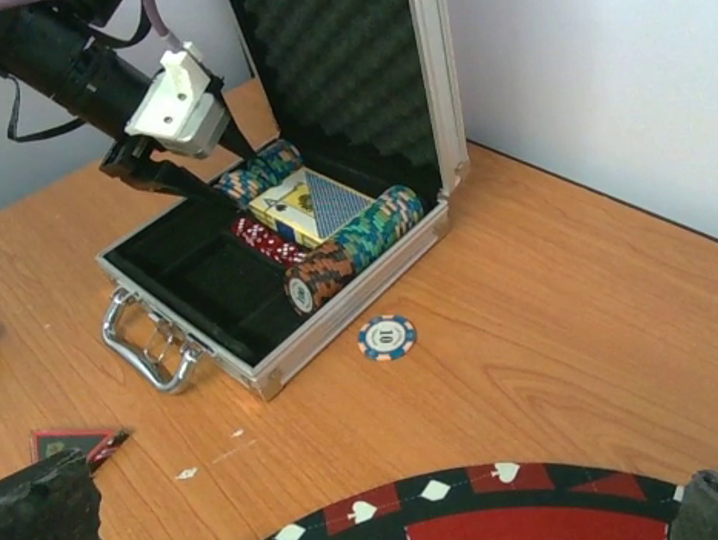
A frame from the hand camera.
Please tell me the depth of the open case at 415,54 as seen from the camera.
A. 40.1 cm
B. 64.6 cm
A
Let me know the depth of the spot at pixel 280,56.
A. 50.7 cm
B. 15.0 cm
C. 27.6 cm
A
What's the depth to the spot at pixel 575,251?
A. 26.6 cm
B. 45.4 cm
B
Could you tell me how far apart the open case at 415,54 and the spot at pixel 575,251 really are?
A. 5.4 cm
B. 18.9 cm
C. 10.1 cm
B
